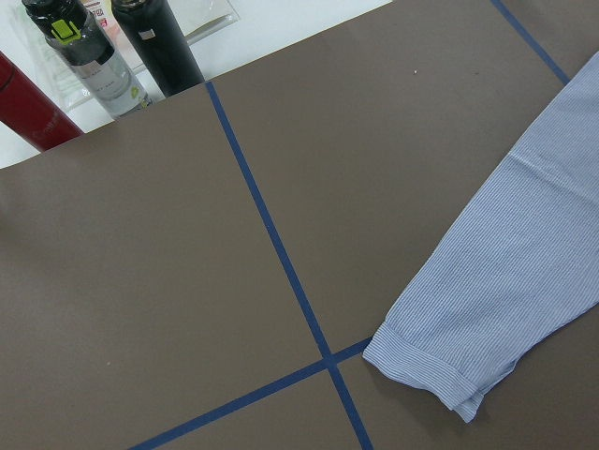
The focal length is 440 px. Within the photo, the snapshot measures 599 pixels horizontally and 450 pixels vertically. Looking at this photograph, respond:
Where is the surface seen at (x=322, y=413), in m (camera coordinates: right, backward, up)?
(0.022, -0.427, -0.182)

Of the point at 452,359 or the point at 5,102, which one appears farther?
the point at 5,102

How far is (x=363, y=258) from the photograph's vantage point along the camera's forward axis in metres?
0.479

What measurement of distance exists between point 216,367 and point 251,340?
0.044 meters

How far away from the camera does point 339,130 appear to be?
0.541 meters

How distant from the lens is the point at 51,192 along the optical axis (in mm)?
558

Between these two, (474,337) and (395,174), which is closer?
(474,337)

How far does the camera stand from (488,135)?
515mm

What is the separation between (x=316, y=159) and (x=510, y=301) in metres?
0.264

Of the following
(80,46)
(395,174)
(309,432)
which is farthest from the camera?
(80,46)

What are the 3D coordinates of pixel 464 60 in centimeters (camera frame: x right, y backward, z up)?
(21.1, -55.7, 21.4)

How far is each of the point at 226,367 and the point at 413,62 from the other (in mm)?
439

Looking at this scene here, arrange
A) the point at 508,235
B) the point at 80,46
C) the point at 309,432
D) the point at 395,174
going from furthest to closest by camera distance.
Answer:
the point at 80,46
the point at 395,174
the point at 508,235
the point at 309,432

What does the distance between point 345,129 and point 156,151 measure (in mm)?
244

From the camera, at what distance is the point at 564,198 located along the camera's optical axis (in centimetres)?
47.5

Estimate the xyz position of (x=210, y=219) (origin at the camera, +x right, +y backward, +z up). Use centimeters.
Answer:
(-10.7, -51.8, 0.9)

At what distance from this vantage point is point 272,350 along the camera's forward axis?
454mm

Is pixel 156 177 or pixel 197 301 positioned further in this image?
pixel 156 177

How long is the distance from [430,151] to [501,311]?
0.197 m

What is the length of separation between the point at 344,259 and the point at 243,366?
0.156 m

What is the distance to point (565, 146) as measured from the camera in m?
0.496

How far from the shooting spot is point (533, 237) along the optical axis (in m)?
0.463

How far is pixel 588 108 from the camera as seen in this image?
50.9 cm
